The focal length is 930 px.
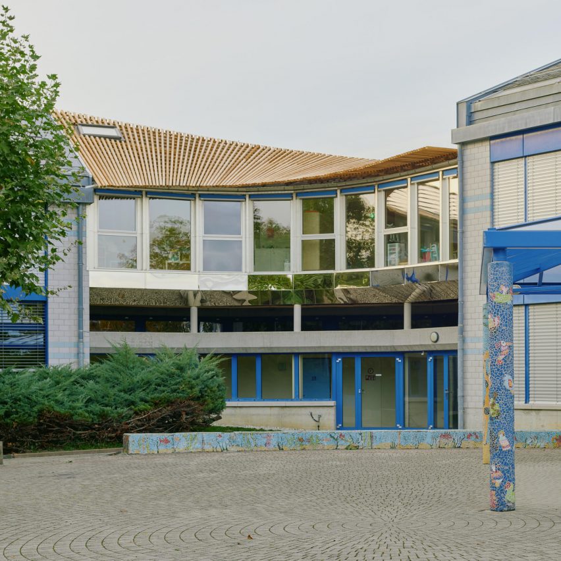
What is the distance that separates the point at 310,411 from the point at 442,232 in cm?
643

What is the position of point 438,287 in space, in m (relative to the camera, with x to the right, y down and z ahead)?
(4.61, 0.20, 27.12)

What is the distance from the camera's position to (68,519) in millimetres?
9945

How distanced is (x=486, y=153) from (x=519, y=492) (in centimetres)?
1361

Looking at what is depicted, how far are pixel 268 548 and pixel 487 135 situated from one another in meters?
17.3

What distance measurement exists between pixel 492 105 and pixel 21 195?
1267cm

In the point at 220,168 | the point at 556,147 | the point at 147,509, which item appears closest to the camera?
the point at 147,509

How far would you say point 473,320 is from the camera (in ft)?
78.0

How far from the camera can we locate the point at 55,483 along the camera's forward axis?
43.0 ft

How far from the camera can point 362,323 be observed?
3247 centimetres

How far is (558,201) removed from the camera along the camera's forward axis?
2216cm

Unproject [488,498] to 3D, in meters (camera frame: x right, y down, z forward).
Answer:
(2.52, 2.64, 11.22)

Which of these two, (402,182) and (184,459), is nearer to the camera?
(184,459)

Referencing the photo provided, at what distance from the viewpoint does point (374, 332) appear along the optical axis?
2772cm

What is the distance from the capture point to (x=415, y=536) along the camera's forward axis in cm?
859

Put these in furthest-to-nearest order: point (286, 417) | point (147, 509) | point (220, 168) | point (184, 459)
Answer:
point (220, 168)
point (286, 417)
point (184, 459)
point (147, 509)

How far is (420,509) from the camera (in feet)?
34.3

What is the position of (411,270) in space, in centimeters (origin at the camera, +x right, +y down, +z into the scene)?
(394, -29, 2794)

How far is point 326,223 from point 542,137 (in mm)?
9225

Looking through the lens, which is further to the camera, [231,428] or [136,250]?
[136,250]

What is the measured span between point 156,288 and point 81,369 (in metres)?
9.33

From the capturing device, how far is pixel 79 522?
9.72 metres

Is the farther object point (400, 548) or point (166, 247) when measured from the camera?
point (166, 247)
